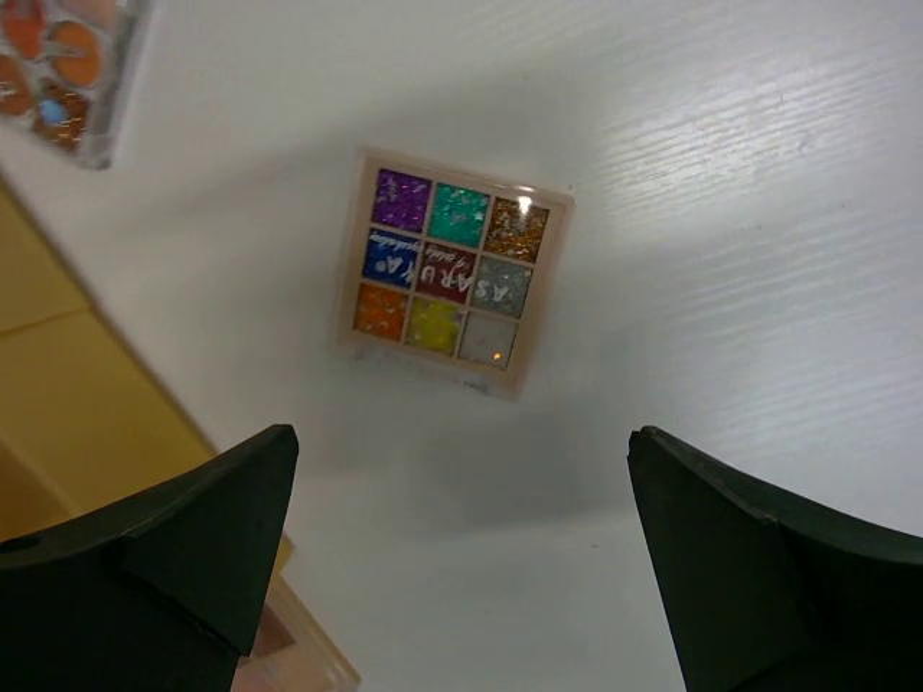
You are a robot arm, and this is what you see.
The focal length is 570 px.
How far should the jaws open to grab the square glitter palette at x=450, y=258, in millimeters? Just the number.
70
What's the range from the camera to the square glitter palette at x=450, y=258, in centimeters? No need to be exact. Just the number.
19
